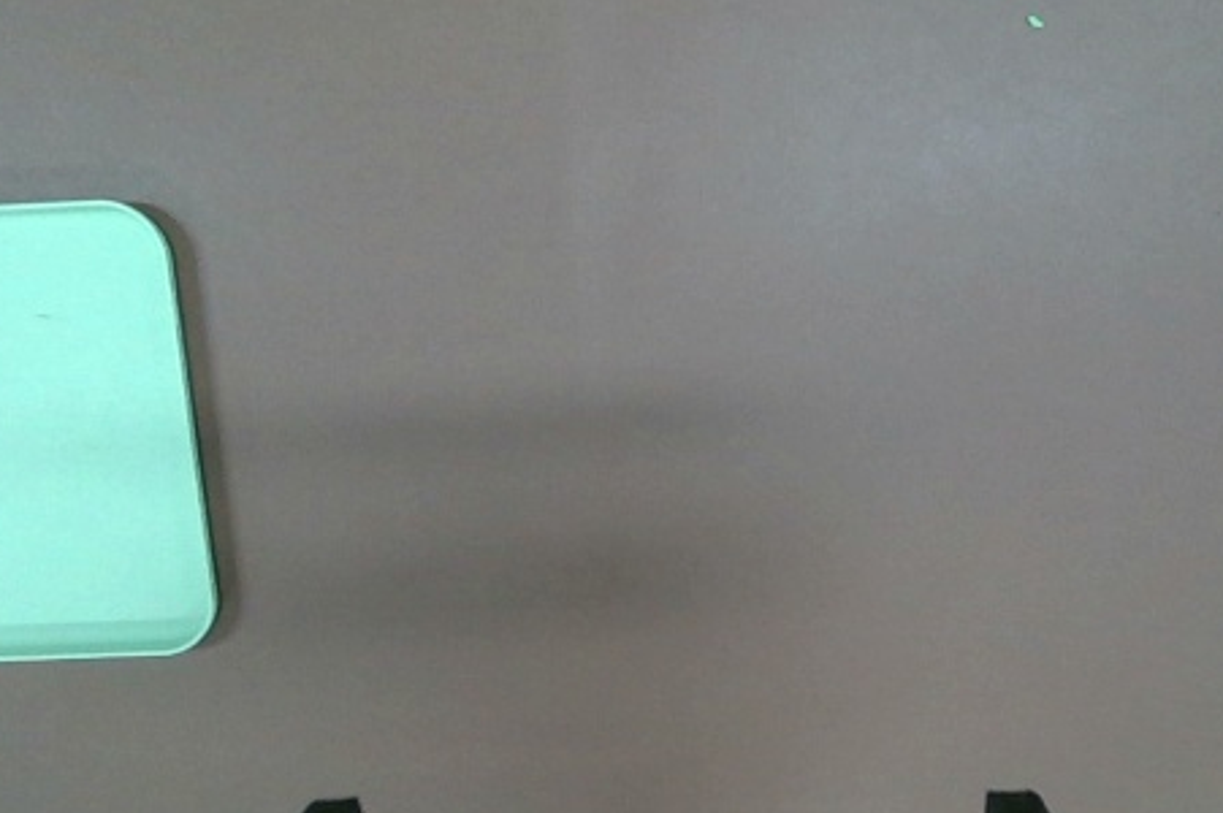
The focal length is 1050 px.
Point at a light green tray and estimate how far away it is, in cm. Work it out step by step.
Location: (39, 483)
Edges: (28, 203), (45, 656)
Span in the image = √((45 - 28)² + (656 - 203)²) = 453 px
Physical span ≈ 26.9 cm
Distance = focal length × physical span / span in the image = 1050 × 26.9 / 453 = 62.4 cm
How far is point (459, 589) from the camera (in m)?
0.621
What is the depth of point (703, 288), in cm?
58.6
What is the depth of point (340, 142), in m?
0.576
